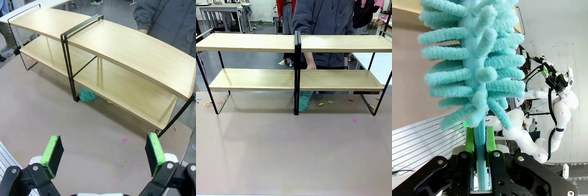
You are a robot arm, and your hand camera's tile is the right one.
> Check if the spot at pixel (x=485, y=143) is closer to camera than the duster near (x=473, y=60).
No.
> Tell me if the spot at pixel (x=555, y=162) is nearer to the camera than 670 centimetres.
Yes.
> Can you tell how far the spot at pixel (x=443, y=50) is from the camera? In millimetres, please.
88 millimetres.
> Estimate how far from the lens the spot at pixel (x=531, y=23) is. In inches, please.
128.6 inches.
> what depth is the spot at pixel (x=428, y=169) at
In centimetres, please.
8.9 centimetres.
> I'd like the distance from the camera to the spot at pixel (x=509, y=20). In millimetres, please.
98 millimetres.
